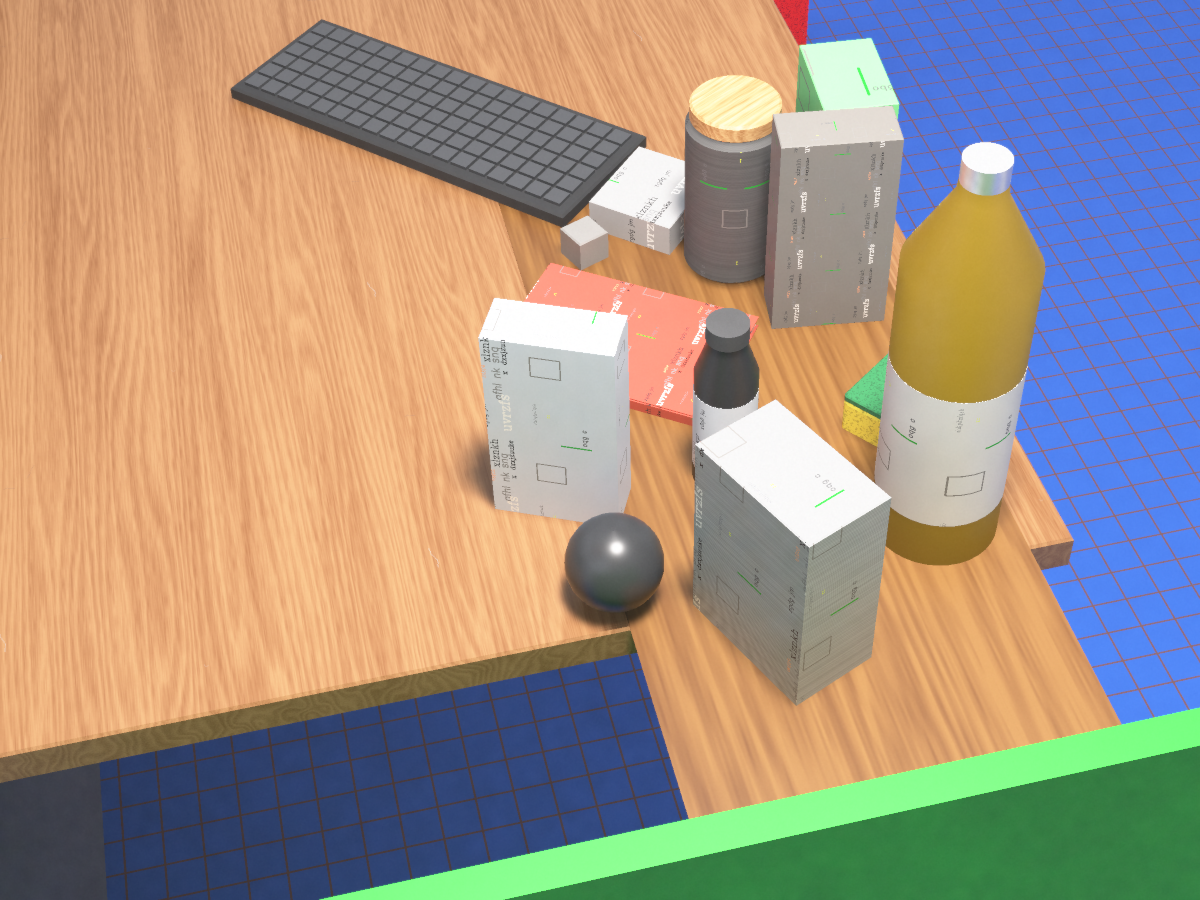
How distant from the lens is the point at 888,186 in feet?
4.44

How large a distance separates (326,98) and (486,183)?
192 mm

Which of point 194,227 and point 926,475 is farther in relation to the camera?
point 194,227

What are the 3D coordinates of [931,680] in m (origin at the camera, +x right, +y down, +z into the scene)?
(0.214, 0.149, 1.206)

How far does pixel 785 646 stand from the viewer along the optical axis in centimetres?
116.8

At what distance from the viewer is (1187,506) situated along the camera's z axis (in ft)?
8.06

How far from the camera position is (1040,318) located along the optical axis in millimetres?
2723

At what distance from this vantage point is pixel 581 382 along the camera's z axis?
121.1cm

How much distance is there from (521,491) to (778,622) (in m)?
0.23

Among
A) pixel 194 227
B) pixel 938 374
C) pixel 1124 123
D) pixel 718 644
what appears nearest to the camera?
pixel 938 374

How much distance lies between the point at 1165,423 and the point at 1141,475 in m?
0.11

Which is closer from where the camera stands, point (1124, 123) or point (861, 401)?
point (861, 401)

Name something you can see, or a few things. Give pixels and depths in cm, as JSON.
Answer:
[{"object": "keyboard", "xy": [441, 121], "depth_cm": 162.0}, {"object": "box", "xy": [831, 215], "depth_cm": 136.9}]

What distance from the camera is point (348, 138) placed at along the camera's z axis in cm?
162.0

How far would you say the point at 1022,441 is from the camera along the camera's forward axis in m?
2.55

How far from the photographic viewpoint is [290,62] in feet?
5.54

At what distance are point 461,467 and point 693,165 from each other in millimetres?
293

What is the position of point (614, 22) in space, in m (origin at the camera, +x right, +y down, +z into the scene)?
(0.014, -0.401, 1.751)
